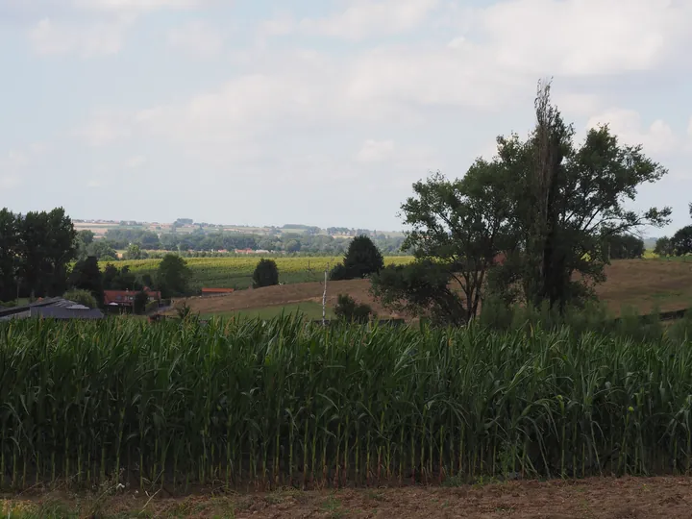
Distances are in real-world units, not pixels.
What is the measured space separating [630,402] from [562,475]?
3.99 ft

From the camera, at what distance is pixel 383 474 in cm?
797

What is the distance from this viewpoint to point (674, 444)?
28.0 ft

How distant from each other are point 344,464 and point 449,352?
1.78 m

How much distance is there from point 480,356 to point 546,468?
1.46 meters

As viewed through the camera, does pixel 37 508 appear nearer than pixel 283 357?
Yes

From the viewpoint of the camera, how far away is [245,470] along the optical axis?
7.88 meters

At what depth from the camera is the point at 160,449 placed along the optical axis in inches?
313

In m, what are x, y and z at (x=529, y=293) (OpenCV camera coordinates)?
(7.61, 1.42, 31.47)

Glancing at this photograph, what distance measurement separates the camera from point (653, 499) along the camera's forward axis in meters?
6.70

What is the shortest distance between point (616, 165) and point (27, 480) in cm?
3694

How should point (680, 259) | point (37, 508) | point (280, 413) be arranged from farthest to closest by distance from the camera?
point (680, 259) → point (280, 413) → point (37, 508)

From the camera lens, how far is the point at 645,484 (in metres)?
7.39

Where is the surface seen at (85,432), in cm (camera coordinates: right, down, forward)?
(-263, 174, 762)

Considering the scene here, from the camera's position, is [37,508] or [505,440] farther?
[505,440]

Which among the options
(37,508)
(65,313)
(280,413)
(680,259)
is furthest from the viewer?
(680,259)

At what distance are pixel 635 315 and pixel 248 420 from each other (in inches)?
448

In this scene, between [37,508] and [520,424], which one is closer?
[37,508]

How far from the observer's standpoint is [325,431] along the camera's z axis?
7.58 metres

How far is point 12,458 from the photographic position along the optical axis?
7770mm

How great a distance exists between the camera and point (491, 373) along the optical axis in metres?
8.12

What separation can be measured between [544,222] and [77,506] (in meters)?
28.1

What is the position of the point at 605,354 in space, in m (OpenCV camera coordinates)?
(3.13, 1.14, 9.12)
